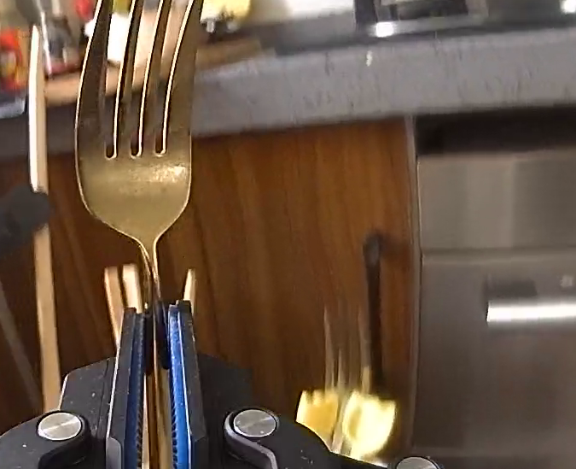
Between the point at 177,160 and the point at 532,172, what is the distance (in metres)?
0.314

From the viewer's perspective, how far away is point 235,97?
36.7cm

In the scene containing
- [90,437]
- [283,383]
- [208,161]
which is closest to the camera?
[90,437]

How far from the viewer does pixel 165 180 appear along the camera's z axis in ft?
0.420

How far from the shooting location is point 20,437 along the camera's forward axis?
0.070 meters

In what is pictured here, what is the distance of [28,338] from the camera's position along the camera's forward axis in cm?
58.4

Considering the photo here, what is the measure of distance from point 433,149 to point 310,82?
109 mm

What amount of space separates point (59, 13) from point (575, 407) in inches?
36.50

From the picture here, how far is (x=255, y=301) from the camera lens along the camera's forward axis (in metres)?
0.466

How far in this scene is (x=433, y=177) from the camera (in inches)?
15.04

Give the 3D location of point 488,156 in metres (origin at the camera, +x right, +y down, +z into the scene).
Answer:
(0.151, -0.053, 0.368)

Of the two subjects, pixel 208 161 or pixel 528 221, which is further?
pixel 208 161

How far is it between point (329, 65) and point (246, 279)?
20.4 centimetres

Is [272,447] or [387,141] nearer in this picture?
[272,447]

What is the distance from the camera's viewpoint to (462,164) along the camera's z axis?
0.374 m

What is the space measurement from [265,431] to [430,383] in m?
0.408

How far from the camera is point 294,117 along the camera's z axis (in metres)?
0.363

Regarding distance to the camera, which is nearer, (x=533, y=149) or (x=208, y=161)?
(x=533, y=149)

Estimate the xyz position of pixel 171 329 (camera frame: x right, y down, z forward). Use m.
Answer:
(-0.024, 0.020, 0.110)

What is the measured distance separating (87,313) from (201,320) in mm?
137

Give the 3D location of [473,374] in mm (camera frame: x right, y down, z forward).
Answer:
(169, 123, 437)

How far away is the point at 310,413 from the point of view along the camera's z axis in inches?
9.65

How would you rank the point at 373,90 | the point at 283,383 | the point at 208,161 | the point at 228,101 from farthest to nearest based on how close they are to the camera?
the point at 283,383 > the point at 208,161 > the point at 228,101 > the point at 373,90
